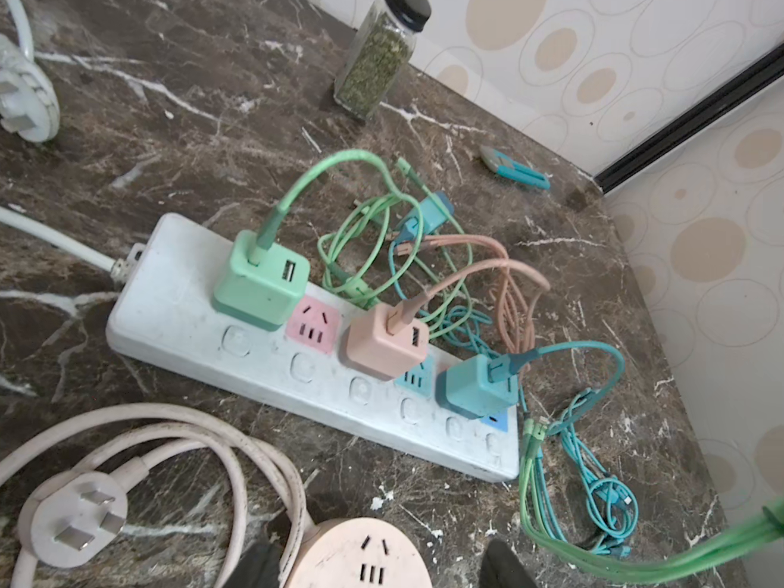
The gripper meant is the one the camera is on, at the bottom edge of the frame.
Estimate the gripper-frame move that brings the fingertips to the plug at [257, 295]. In centimeters, please. Return JSON. Count left and up and forward as positive. -> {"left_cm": 5.9, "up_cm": 1.4, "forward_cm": 13.4}
